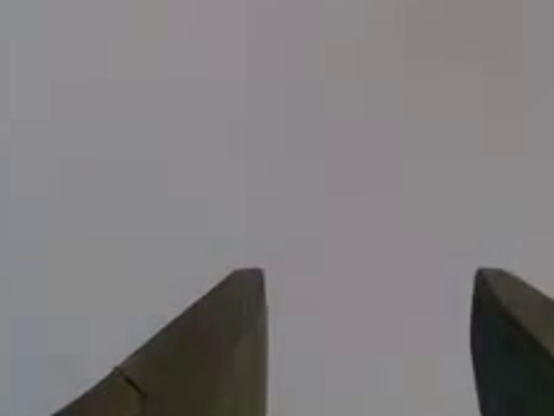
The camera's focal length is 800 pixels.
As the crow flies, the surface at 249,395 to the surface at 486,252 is 137 mm.
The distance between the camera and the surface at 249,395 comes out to 88 mm.
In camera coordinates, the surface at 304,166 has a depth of 221 mm.
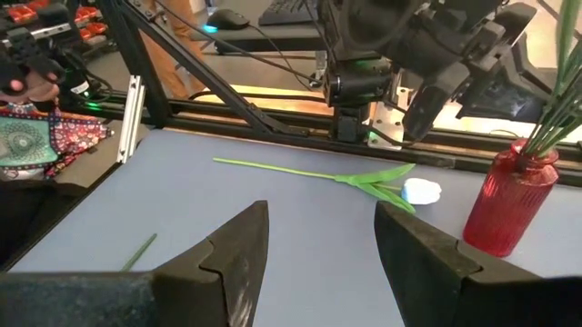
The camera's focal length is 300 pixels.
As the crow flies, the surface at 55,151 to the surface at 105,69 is 1341 mm.
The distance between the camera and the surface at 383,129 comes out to 470 mm.
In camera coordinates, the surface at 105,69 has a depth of 2886 mm.
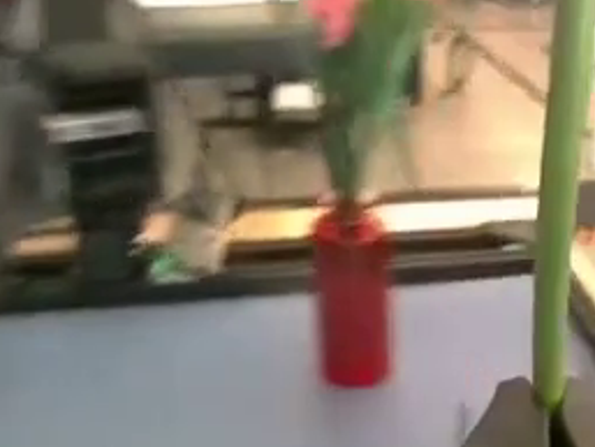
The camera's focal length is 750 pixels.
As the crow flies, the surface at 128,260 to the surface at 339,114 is 292 mm.
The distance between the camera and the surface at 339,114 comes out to 429 mm.
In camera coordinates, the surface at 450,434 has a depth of 465 mm.
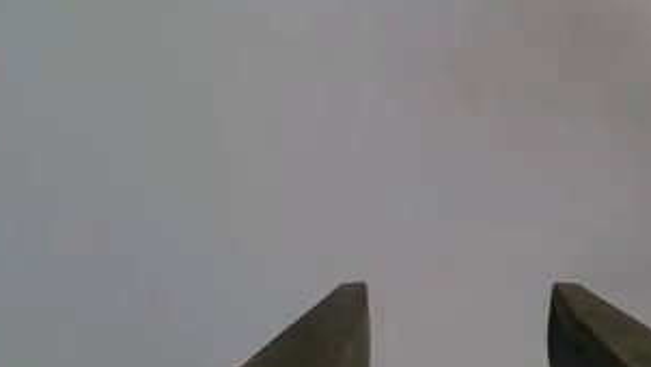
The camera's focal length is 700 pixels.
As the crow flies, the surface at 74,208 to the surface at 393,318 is 115 mm.
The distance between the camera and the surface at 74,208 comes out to 248 mm.
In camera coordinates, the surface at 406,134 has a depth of 273 mm.
